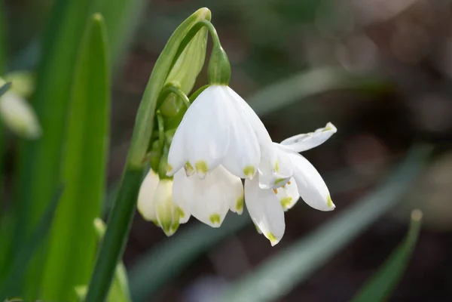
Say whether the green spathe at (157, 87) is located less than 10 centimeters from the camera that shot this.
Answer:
no
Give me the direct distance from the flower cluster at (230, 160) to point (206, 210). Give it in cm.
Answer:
It comes to 1.5 centimeters.
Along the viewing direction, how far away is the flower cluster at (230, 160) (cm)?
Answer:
I'd say 17.6 centimeters.
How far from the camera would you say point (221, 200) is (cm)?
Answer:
Estimated at 18.6 centimeters.
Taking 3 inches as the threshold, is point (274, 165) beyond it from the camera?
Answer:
yes
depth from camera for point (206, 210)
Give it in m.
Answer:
Roughly 0.186 meters from the viewpoint.
